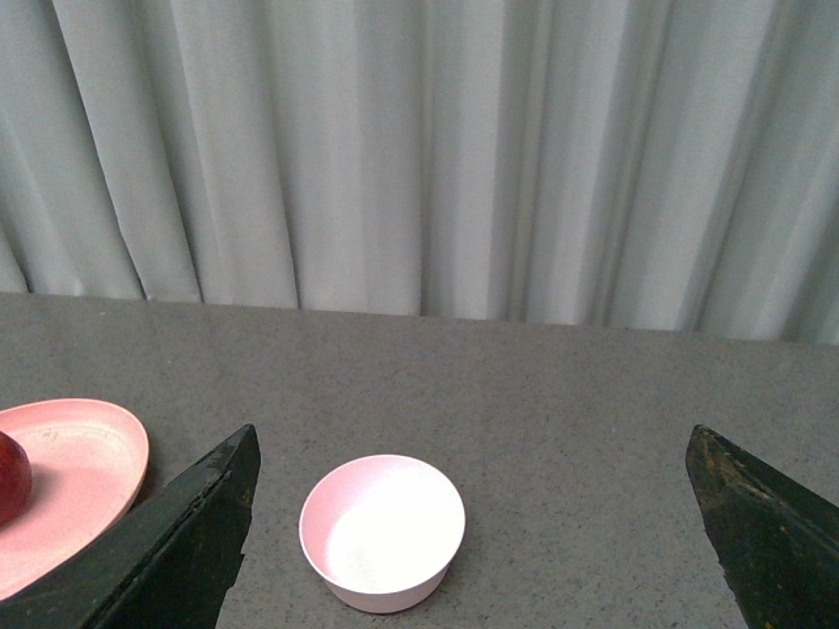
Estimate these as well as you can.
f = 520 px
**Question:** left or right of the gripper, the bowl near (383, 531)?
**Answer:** Left.

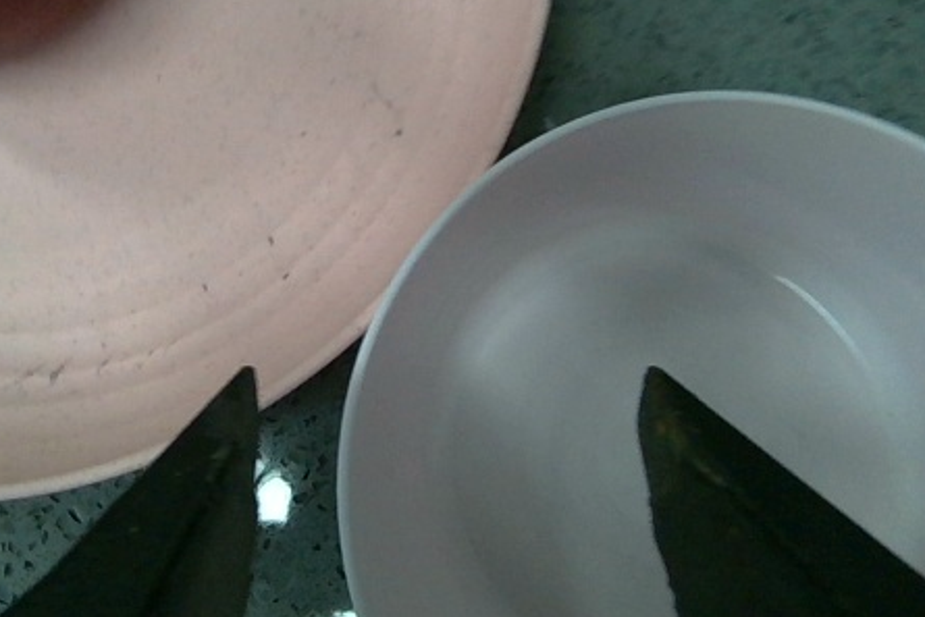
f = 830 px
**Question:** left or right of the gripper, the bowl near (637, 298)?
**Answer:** Right.

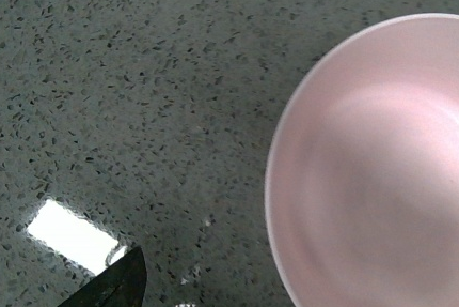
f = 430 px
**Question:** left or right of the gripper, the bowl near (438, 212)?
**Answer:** Right.

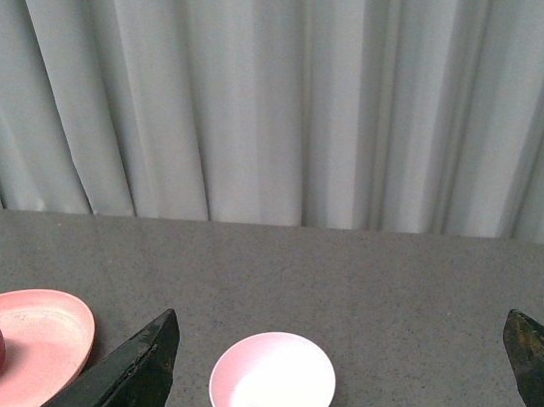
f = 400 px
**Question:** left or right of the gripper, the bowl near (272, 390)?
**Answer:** Left.

